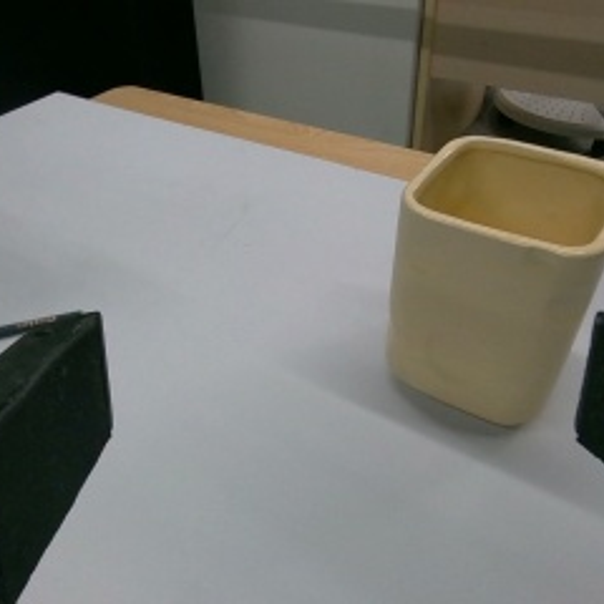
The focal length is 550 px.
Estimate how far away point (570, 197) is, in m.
0.26
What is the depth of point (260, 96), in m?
1.76
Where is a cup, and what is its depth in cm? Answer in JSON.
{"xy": [514, 207], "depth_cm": 27.2}
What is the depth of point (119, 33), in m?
1.49
